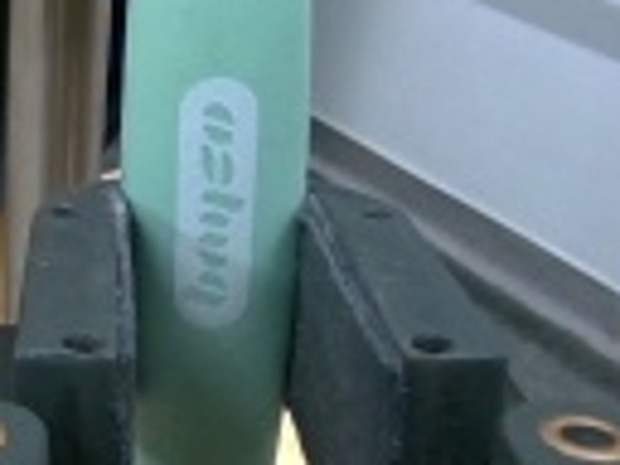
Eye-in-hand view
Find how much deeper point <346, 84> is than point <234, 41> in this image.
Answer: Roughly 1921 mm
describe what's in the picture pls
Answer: A close-up of a flat, light green strip with a pale rounded label on it, sitting between two dark gripper jaws, with a pale grey surface on the right.
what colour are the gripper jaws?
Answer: Dark grey, almost black.
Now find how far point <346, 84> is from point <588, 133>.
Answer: Roughly 489 mm
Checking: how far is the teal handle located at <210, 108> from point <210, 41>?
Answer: Roughly 6 mm
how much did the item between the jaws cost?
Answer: I can't tell its price from a photo.
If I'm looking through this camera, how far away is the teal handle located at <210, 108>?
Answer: Roughly 93 mm
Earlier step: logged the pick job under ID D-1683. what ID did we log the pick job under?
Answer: The pick job was logged under D-1683.
